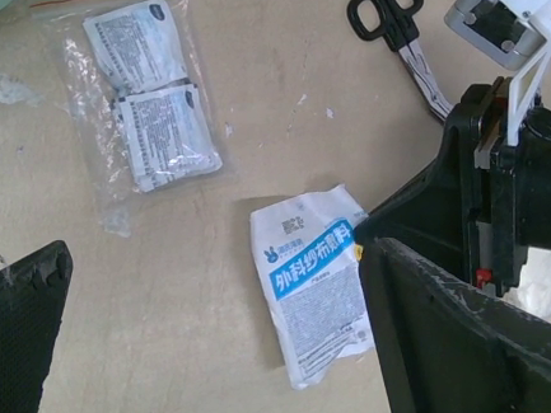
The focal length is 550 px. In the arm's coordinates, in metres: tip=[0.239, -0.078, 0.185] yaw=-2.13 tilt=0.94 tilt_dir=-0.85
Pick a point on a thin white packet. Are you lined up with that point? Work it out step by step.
Thin white packet: pixel (300, 229)
Spot straight below the gripper: (126, 218)
Error right in the image ≈ 0.102 m
Error up in the image ≈ -0.007 m
Image right, in the arm's axes = (cos(yaw), sin(yaw)) = (cos(-2.13), sin(-2.13)) = (-0.531, -0.848)
Image up, in the arm's axes = (-sin(yaw), cos(yaw)) = (0.848, -0.531)
Move = error right × image right + error up × image up = 0.102 × (-0.531, -0.848) + (-0.007) × (0.848, -0.531) = (-0.060, -0.083) m
New position = tip + move = (0.239, -0.078) + (-0.060, -0.083) = (0.179, -0.161) m
Distance to move = √((-0.060)² + (-0.083)²) = 0.102 m
Lined up (within 0.02 m)? 0.102 ≥ 0.02, so no
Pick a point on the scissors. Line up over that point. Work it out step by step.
Scissors: pixel (395, 29)
Spot straight below the gripper: (126, 218)
Error right in the image ≈ 0.179 m
Error up in the image ≈ 0.127 m
Image right, in the arm's axes = (cos(yaw), sin(yaw)) = (cos(-2.13), sin(-2.13)) = (-0.531, -0.848)
Image up, in the arm's axes = (-sin(yaw), cos(yaw)) = (0.848, -0.531)
Move = error right × image right + error up × image up = 0.179 × (-0.531, -0.848) + 0.127 × (0.848, -0.531) = (0.013, -0.219) m
New position = tip + move = (0.239, -0.078) + (0.013, -0.219) = (0.252, -0.297) m
Distance to move = √(0.013² + (-0.219)²) = 0.219 m
Lined up already (within 0.02 m)? 0.219 ≥ 0.02, so no
